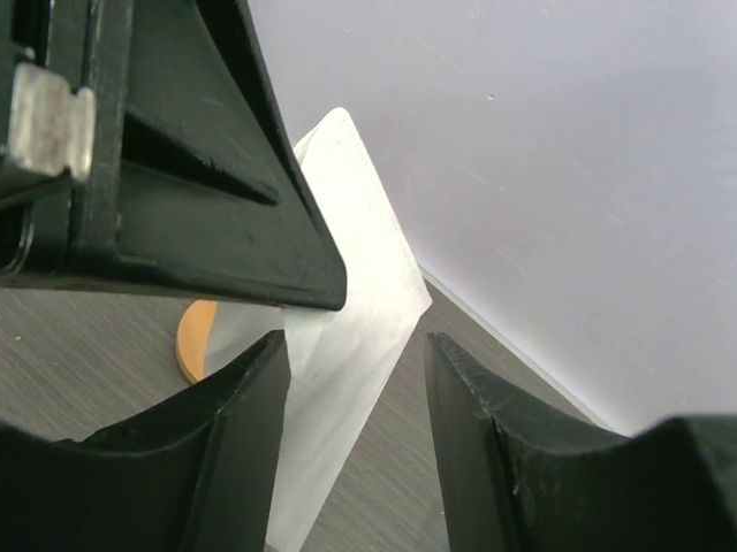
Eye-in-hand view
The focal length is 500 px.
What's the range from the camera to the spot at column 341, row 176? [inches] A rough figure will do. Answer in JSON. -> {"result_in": 6}
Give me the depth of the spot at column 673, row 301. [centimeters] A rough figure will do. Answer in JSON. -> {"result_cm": 58}
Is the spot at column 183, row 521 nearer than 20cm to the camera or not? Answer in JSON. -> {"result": true}
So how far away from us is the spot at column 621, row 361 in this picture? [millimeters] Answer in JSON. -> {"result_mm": 647}
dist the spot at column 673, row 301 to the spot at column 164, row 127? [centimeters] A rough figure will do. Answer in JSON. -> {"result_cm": 64}
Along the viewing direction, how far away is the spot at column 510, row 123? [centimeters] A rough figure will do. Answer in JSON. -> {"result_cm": 58}
